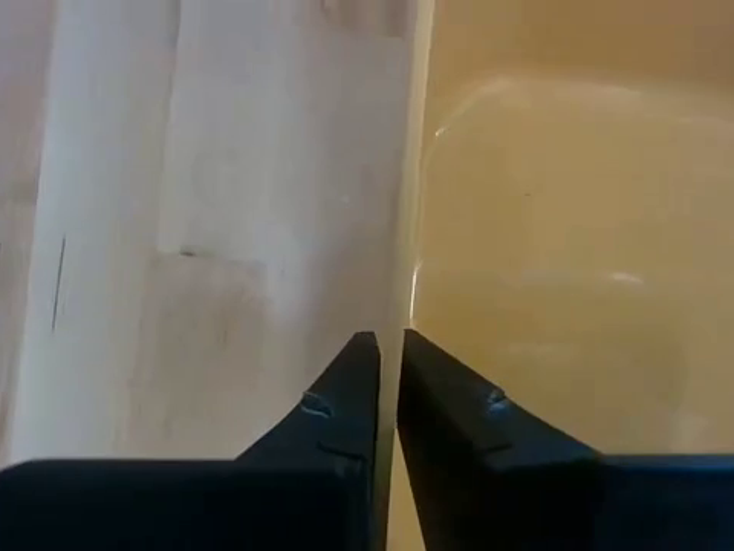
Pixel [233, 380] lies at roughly 0.185 m from the camera.
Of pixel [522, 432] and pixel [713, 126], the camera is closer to pixel [522, 432].
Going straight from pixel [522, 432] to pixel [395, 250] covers 0.128 m.
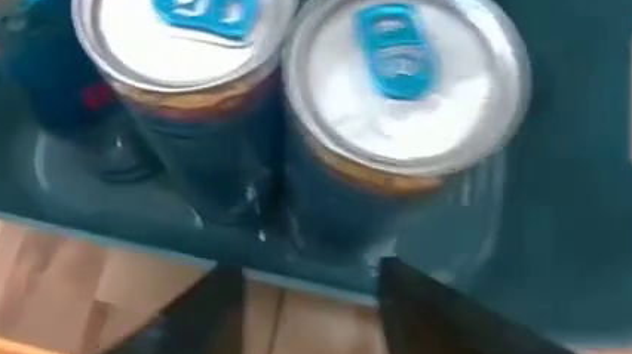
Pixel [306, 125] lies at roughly 0.103 m from the camera.
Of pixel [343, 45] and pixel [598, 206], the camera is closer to pixel [343, 45].
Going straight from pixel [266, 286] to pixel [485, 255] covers 0.103 m.
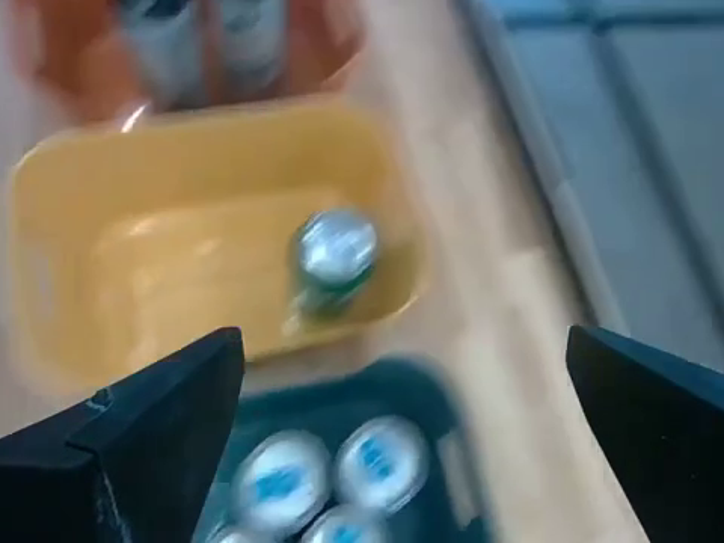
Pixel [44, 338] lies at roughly 0.319 m from the camera.
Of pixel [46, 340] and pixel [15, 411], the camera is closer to pixel [46, 340].
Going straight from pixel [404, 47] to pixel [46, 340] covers 0.477 m.
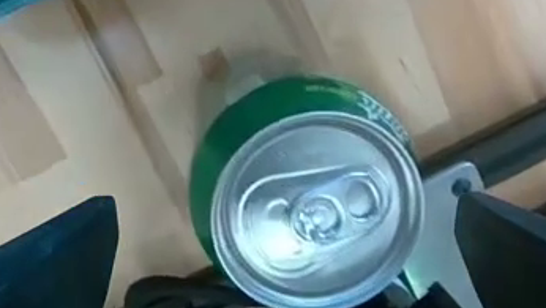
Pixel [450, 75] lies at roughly 0.251 m from the camera.
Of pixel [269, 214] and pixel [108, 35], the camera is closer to pixel [269, 214].
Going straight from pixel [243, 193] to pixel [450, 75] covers 0.162 m.
